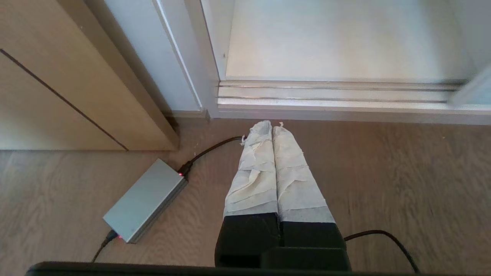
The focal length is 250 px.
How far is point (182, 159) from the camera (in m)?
0.767
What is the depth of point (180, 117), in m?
0.775
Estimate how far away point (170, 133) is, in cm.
69.0
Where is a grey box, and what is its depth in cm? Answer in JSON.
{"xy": [130, 217], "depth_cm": 64.9}
